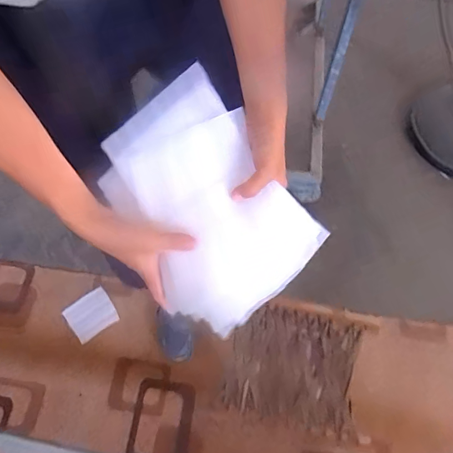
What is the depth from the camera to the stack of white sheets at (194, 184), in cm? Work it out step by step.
Edge pixels: (136, 112), (267, 301)
True size parallel to the image plane: about 26.5 cm
Size in the image = sqrt((267 - 136)^2 + (301 - 112)^2) = 230 px
Focal length: about 370 px
Distance from the camera = focal length * true size / size in the image = 370 * 26.5 / 230 = 42.6 cm
